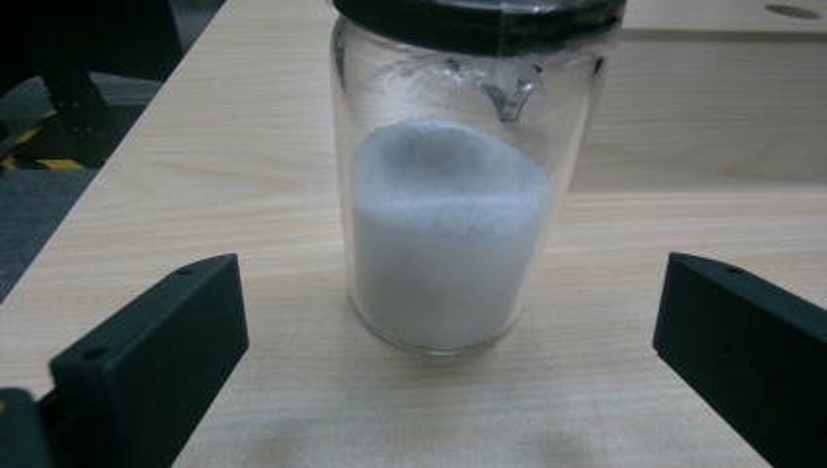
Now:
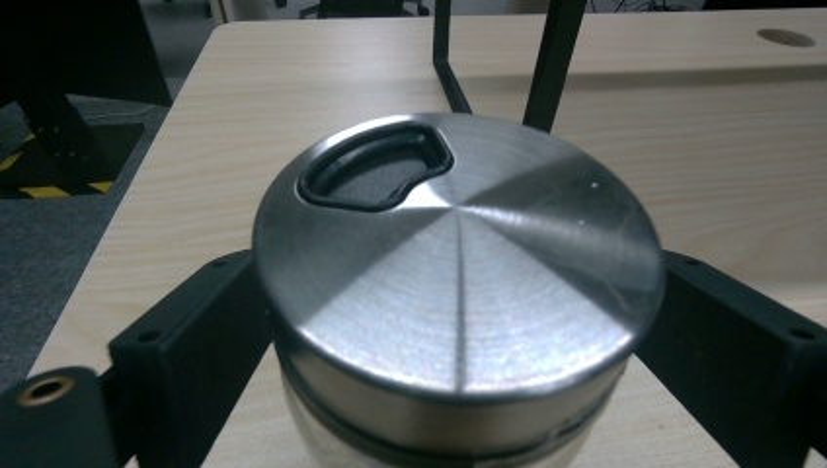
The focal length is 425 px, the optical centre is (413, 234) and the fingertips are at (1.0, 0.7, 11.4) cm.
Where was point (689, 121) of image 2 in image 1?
[696, 66]
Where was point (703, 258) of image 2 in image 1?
[700, 160]
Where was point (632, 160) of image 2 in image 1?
[639, 90]
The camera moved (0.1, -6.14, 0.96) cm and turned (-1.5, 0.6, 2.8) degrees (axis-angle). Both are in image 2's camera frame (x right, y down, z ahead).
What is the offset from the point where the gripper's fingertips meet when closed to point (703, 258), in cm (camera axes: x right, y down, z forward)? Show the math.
Match in image 1: (700, 160)
Lens distortion: small
Without the rotation = (700, 160) rotated by (1.5, -0.6, -2.8) degrees = (691, 135)
Parallax in y = 135 - 258 = -123 px
Pixels from centre = 135 - 234 = -99 px
Depth = (focal length × move down - pixels from centre × move ahead) / parallax = (425 × (-6.14) - (-99) × 0.96) / (-123) = (-2609.5 - (-95.04)) / (-123) = -2514.46 / (-123) = 20.4 cm
Right of the camera = (x - centre x) × depth / focal length = (703 - 413) × 20.4 / 425 = 13.9 cm
Down from the camera = (y - centre y) × depth / focal length = (258 - 234) × 20.4 / 425 = 1.2 cm
Offset = (right, down, depth) - fingertips = (13.9, 1.2, 20.4) - (1.0, 0.7, 11.4) = (12.9, 0.5, 9.0) cm
Between the fingers? no
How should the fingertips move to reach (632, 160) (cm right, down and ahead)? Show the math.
Match in image 1: (639, 90)
Lens distortion: small
Without the rotation = (639, 90) rotated by (1.5, -0.6, -2.8) degrees = (628, 67)
Parallax in y = 67 - 160 = -93 px
Pixels from centre = 67 - 234 = -167 px
Depth = (focal length × move down - pixels from centre × move ahead) / parallax = (425 × (-6.14) - (-167) × 0.96) / (-93) = (-2609.5 - (-160.32)) / (-93) = -2449.18 / (-93) = 26.3 cm
Right of the camera = (x - centre x) × depth / focal length = (632 - 413) × 26.3 / 425 = 13.6 cm
Down from the camera = (y - centre y) × depth / focal length = (160 - 234) × 26.3 / 425 = -4.6 cm
Offset = (right, down, depth) - fingertips = (13.6, -4.6, 26.3) - (1.0, 0.7, 11.4) = (12.6, -5.3, 14.9) cm
Between the fingers? no
